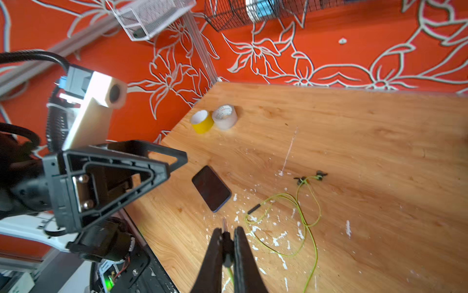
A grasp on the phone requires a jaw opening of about 0.072 m.
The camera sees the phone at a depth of 0.480 m.
